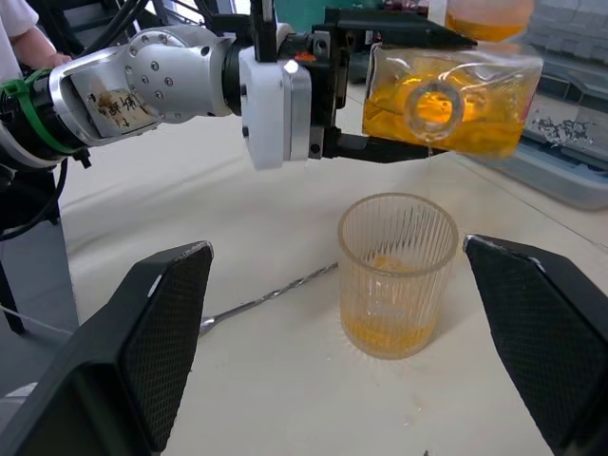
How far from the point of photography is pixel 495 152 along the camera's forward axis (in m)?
0.21

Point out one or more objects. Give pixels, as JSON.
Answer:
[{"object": "glass", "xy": [397, 276]}]

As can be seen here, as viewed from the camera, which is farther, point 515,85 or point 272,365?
point 272,365

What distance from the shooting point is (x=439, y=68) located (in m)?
0.19

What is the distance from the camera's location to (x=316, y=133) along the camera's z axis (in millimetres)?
226

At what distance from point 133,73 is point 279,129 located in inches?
4.27

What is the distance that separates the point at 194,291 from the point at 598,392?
7.9 cm

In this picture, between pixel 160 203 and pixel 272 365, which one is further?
pixel 160 203

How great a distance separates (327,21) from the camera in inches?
8.05

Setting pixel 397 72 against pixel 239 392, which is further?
pixel 239 392

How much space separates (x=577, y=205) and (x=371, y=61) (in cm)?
25.7

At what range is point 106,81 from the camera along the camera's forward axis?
24.1cm

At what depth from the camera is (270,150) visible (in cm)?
21.0

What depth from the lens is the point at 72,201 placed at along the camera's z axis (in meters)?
0.40

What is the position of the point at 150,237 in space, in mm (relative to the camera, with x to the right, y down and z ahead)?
(-146, 13, 355)

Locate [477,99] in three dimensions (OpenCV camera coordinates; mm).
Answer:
(92, -66, 194)

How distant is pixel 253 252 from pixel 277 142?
0.481ft

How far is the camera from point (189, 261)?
84 millimetres
